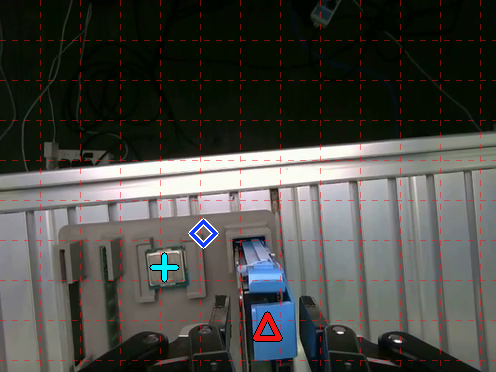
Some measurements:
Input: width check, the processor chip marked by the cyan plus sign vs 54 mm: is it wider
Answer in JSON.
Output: {"estimate": false}
